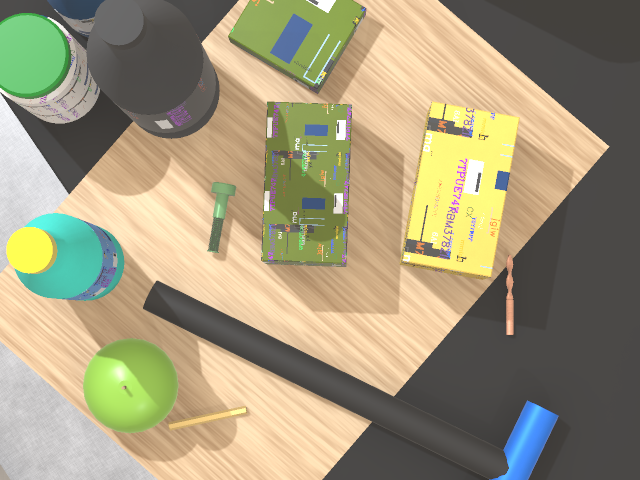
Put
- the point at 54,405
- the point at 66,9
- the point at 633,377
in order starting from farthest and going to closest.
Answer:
the point at 54,405, the point at 633,377, the point at 66,9

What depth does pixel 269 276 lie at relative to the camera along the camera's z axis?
1.27 meters

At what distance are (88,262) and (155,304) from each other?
132 millimetres

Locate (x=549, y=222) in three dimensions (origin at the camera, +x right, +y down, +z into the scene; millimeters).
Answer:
(180, -14, 1272)

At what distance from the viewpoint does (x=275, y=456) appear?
126.6cm

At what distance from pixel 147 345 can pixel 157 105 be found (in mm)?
217

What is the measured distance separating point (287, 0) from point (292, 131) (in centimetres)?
11.8

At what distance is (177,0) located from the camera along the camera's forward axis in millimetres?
1285

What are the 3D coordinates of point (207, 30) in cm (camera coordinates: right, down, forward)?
(-8.9, -16.6, 128.3)

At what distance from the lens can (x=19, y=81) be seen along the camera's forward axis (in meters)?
1.14

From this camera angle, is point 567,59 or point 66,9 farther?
point 567,59

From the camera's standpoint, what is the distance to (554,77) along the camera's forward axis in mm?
1277

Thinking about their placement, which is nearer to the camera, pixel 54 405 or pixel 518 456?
pixel 518 456

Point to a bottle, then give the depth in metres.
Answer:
(66,258), 1.094 metres

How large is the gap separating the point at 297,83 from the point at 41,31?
0.23 m

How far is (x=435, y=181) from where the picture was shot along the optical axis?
1.20 meters

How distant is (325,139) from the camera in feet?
3.94

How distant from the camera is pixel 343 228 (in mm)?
1197
